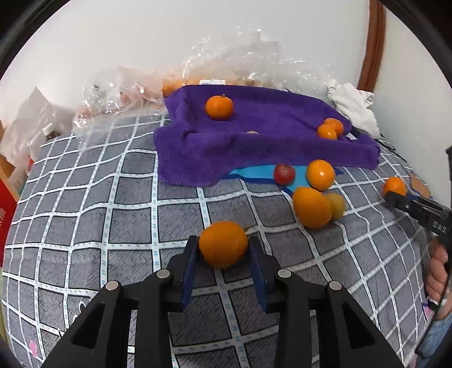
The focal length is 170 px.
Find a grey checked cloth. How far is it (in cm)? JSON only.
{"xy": [96, 217], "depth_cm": 12.7}
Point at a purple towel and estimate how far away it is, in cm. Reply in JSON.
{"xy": [198, 150], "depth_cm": 14.9}
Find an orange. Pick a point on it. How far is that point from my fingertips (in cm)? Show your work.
Where the fingertips would meet: at (223, 242), depth ~ 13.1 cm
Orange: at (223, 243), depth ~ 10.5 cm
Ahead = object depth - fingertip depth = 10.5 - 13.1 = -2.6 cm
Right of the fingertips ~ 0.0 cm
Down from the fingertips ~ -0.6 cm
Distance = sqrt(ahead**2 + right**2 + down**2) = sqrt((-2.6)**2 + 0.0**2 + (-0.6)**2) = 2.7 cm
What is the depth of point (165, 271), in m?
0.078
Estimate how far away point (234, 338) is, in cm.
8.1
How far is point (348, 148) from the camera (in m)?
0.196
